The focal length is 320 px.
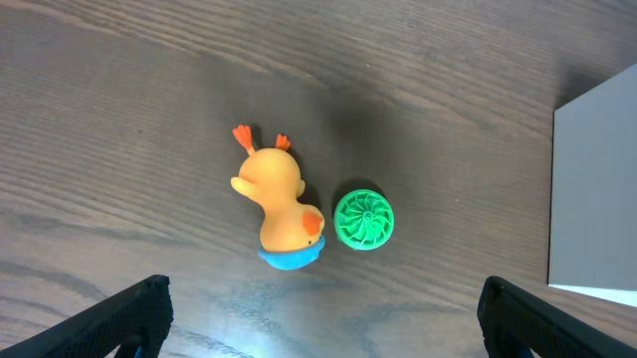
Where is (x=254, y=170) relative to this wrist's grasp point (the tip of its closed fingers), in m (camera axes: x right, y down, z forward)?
(-0.052, -0.041, 0.163)

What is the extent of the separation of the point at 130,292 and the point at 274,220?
171mm

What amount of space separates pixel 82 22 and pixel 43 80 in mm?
72

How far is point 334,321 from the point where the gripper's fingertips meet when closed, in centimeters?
20.1

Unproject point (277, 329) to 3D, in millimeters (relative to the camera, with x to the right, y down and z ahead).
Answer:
(-37, 126, 270)

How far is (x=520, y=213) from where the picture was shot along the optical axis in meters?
0.315

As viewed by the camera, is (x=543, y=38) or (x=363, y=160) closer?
(x=363, y=160)

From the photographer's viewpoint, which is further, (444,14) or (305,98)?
(444,14)

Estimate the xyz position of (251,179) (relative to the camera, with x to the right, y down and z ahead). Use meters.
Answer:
(-0.055, 0.000, 0.256)

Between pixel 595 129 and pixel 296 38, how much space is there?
0.978 ft

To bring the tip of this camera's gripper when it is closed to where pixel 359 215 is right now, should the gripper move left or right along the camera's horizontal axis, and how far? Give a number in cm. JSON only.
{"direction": "right", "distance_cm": 3.3}

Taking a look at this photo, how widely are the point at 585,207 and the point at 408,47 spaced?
0.229 meters

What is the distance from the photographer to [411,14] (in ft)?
1.198

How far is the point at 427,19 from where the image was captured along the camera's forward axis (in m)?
0.365

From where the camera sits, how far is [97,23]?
12.96 inches

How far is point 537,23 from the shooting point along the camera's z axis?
0.378 metres

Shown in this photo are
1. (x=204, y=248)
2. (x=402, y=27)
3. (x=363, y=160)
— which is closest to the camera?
(x=204, y=248)

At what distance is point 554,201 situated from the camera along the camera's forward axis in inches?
12.43

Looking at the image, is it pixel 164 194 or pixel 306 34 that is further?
pixel 306 34

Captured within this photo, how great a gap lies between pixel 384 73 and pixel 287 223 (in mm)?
198

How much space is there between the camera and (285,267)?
24.9cm

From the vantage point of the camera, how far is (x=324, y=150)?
31.5cm

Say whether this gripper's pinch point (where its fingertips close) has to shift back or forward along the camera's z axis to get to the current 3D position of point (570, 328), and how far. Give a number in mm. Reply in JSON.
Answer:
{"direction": "back", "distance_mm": 30}

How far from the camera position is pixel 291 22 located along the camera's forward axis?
34.9 centimetres

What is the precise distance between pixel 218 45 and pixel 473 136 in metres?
0.280

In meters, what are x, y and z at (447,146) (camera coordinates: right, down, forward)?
(0.128, -0.033, 0.327)

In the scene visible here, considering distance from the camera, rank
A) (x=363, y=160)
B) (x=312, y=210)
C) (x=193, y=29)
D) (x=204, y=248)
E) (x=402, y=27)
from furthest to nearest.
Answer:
(x=402, y=27), (x=193, y=29), (x=363, y=160), (x=204, y=248), (x=312, y=210)
